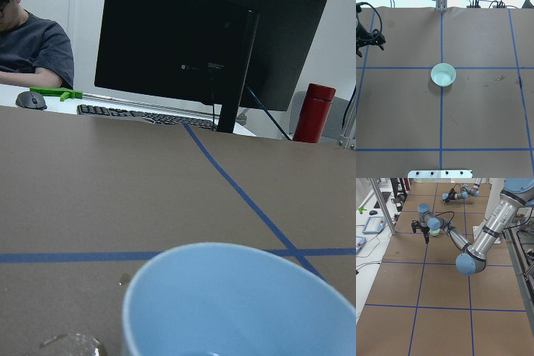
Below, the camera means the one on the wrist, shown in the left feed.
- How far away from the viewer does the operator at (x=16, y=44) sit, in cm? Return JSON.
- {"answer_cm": 137.0}
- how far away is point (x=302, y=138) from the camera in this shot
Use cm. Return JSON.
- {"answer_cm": 81.5}
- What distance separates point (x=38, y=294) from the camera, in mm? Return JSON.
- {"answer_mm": 213}
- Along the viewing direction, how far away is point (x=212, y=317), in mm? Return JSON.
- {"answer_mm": 187}
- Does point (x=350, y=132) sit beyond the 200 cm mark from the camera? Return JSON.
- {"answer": false}
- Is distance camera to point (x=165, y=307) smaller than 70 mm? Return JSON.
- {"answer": false}
